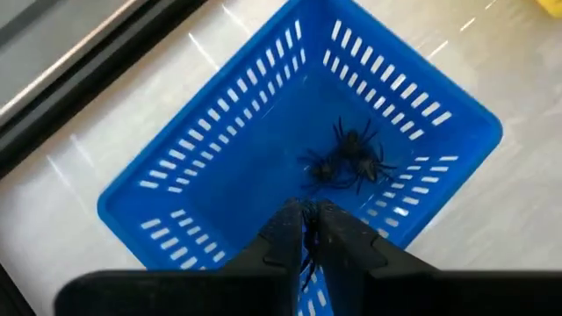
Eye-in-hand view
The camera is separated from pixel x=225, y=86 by 13.9 centimeters.
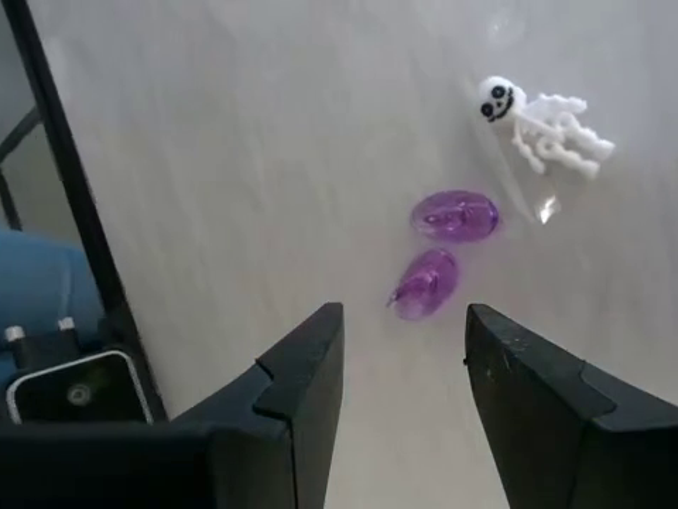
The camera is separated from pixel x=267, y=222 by 16.0 centimeters.
